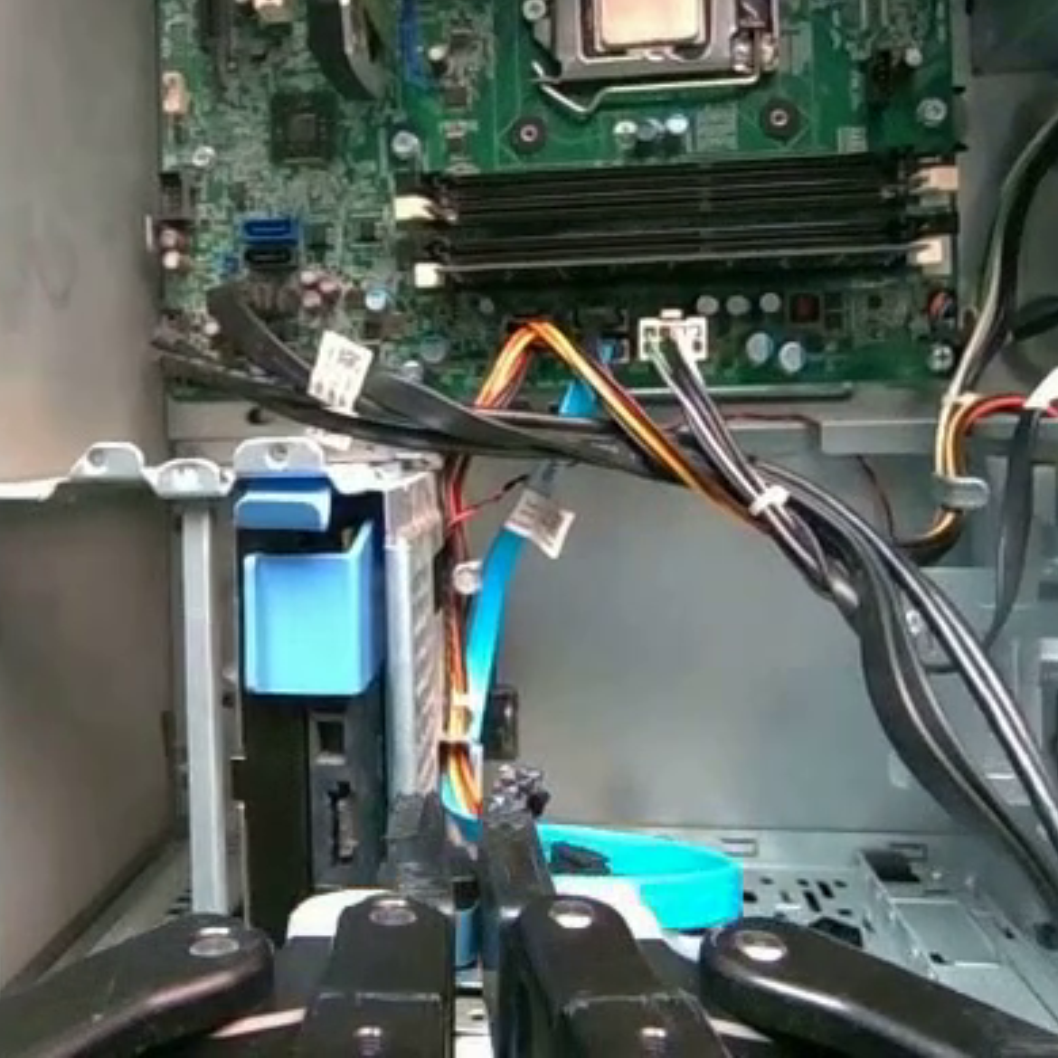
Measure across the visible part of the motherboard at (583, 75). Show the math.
Actual size ~ 24.2 cm
Opposite edges: (164, 75), (956, 75)
Size in the image = 956 - 164 = 792 px
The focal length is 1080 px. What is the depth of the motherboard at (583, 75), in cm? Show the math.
Distance from the camera = focal length * actual size / size in the image = 1080 * 24.2 / 792 = 33.0 cm
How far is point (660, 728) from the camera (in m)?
0.346
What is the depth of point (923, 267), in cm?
30.2
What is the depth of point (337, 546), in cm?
21.0
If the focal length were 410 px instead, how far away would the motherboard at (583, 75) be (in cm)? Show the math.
Distance from the camera = focal length * actual size / size in the image = 410 * 24.2 / 792 = 12.5 cm
